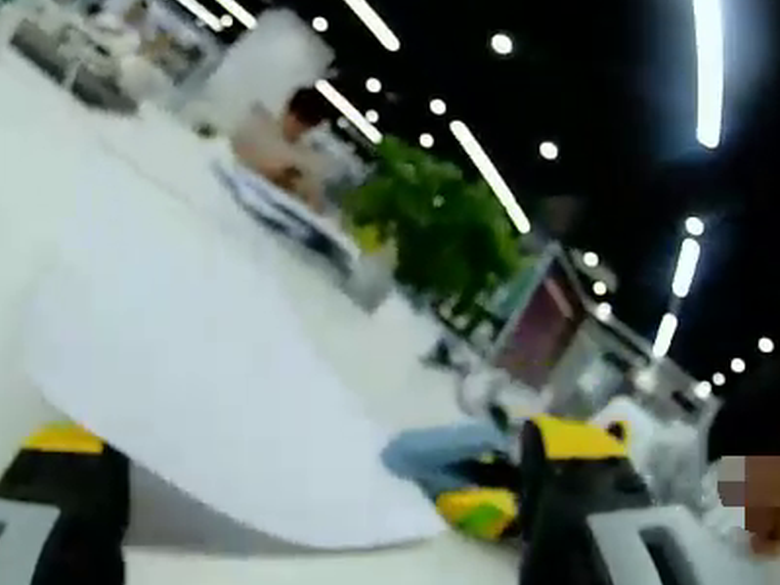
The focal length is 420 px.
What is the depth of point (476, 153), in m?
5.190
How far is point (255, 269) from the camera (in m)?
0.427
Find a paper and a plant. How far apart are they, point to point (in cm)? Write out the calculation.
Paper: pixel (167, 343), depth: about 19.8 cm
Plant: pixel (448, 227), depth: about 59.0 cm
Gap across the image: about 25.8 cm
Depth gap = 59.0 - 19.8 = 39.2 cm
Total distance = sqrt(gap across the image^2 + depth gap^2) = sqrt(25.8^2 + 39.2^2) = 46.9 cm
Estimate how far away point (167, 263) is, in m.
0.283
